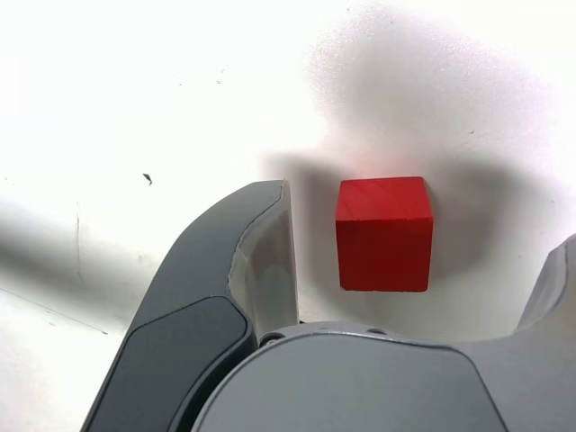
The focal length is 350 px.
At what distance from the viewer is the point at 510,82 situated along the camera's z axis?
14.2 cm

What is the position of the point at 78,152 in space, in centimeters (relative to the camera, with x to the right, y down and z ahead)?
(-12.1, -3.8, 20.4)

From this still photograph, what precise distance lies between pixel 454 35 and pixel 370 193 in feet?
0.23

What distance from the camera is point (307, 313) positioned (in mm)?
239

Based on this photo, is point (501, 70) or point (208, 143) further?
point (208, 143)

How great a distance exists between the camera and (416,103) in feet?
0.50

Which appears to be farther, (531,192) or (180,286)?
(531,192)

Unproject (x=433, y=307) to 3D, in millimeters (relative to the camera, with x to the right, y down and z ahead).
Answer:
(91, 56, 214)

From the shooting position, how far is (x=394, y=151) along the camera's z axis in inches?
6.56

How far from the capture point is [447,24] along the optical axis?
0.14m

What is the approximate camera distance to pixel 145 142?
0.19 m

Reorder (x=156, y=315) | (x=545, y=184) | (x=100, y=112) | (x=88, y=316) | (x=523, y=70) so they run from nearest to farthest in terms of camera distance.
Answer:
(x=156, y=315) < (x=523, y=70) < (x=545, y=184) < (x=100, y=112) < (x=88, y=316)

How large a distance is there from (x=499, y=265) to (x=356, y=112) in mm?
116

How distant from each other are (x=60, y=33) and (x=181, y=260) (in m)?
0.15

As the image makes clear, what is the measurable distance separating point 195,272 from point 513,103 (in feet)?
0.48

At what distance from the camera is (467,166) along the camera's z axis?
0.537ft

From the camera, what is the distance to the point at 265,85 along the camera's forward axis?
16.2cm
